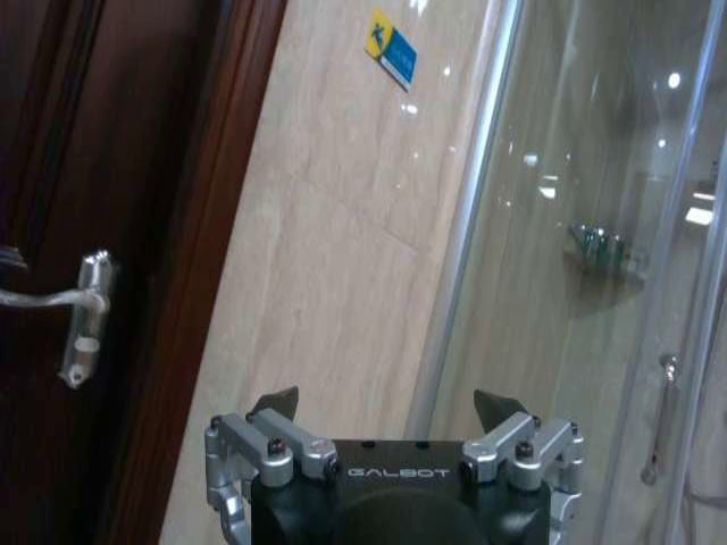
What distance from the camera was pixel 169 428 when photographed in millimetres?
492

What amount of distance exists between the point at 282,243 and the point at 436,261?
0.377 metres

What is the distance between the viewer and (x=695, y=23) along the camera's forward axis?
627mm

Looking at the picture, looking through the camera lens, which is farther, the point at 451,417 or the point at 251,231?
the point at 451,417

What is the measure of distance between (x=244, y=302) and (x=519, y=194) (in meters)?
0.590

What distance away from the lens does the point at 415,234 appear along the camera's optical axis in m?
0.780

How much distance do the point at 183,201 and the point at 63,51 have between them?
196 millimetres

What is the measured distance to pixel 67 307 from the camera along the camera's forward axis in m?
0.497

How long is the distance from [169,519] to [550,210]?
78.0 cm

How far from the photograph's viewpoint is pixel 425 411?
2.668ft

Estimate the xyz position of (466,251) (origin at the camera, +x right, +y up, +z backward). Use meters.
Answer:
(0.221, 0.043, -0.841)

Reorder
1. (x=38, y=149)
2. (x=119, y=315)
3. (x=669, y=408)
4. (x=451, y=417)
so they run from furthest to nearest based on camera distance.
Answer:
(x=451, y=417) > (x=669, y=408) > (x=119, y=315) > (x=38, y=149)

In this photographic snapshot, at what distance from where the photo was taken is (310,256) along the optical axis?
626mm

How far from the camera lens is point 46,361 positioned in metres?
0.491

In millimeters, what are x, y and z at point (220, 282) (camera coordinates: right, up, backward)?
(-210, -6, -535)

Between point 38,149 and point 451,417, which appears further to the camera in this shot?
point 451,417

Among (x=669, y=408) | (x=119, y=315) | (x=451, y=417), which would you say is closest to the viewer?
(x=119, y=315)

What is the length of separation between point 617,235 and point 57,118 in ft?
2.859

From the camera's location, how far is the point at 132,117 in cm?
51.9

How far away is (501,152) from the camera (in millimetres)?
848

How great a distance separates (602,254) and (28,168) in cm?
88.1

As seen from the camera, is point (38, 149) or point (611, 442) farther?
point (611, 442)

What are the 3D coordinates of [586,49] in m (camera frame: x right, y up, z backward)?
(0.459, 0.357, -0.779)
